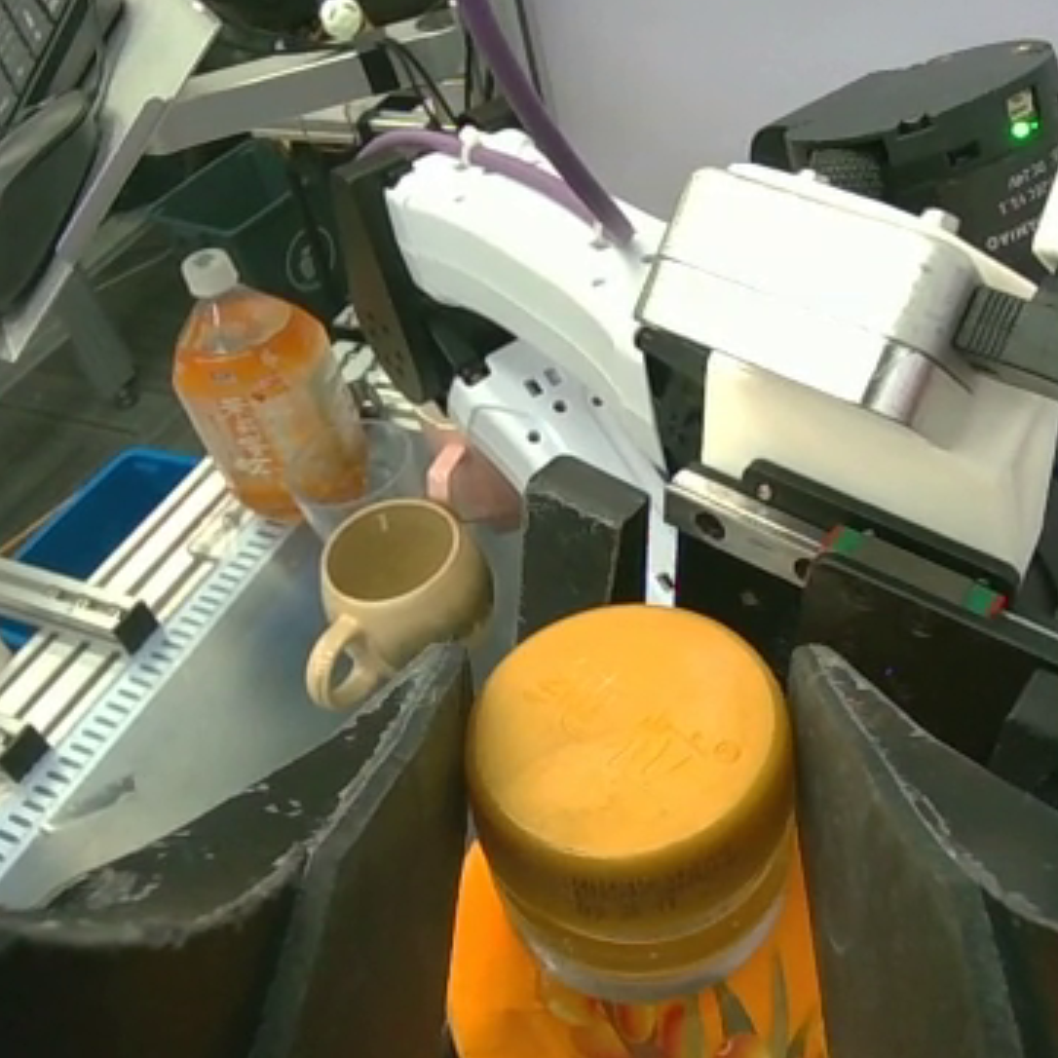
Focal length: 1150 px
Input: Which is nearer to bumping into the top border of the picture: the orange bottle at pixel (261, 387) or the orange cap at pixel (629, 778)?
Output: The orange bottle
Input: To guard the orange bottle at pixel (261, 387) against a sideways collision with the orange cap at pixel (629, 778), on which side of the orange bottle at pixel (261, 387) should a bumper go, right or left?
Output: Right
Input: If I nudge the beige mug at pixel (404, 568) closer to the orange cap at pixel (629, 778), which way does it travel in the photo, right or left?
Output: Right
